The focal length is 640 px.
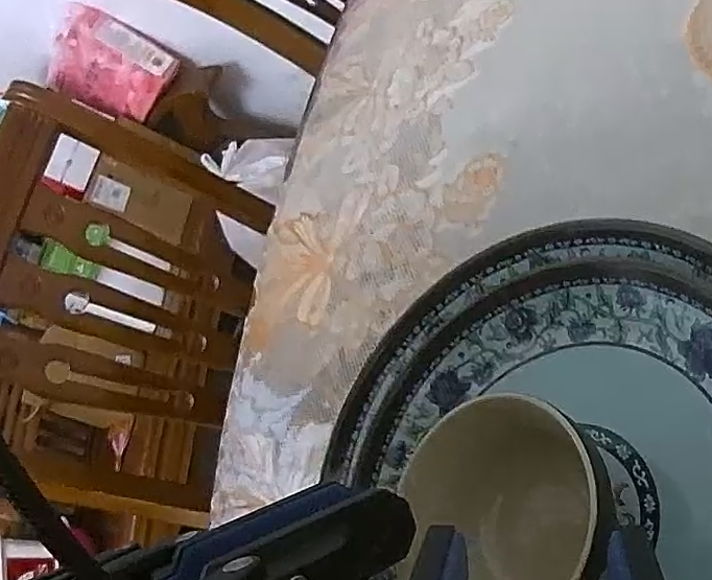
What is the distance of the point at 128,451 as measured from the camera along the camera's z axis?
1.46 meters

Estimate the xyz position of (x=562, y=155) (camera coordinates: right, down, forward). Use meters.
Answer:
(0.078, -0.054, 0.239)

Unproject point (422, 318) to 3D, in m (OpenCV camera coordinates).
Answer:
(0.024, 0.010, 0.228)

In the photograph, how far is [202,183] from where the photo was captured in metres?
0.71

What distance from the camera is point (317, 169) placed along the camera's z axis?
1.237 ft

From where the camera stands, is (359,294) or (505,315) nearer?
(505,315)

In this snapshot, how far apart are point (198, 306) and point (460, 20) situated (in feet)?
1.51

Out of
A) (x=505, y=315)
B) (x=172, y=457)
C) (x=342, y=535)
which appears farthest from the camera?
(x=172, y=457)

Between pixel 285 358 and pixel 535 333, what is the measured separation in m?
0.16

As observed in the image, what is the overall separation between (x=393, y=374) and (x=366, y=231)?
9.9 cm

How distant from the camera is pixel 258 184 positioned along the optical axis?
60.93 inches

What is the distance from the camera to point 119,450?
4.948ft

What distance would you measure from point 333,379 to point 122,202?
4.995 feet

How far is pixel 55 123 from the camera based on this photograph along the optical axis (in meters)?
0.63

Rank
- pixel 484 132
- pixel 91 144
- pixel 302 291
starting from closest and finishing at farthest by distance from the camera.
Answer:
pixel 484 132
pixel 302 291
pixel 91 144

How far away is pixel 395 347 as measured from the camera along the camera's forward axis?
0.23m

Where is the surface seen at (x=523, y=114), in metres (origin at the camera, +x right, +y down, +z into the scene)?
(0.069, -0.077, 0.266)

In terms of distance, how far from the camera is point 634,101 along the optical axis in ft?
0.74

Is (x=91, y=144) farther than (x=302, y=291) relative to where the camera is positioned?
Yes

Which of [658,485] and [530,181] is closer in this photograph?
[658,485]

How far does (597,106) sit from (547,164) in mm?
32

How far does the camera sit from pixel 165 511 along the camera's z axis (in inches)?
22.87

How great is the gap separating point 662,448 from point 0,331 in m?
0.61
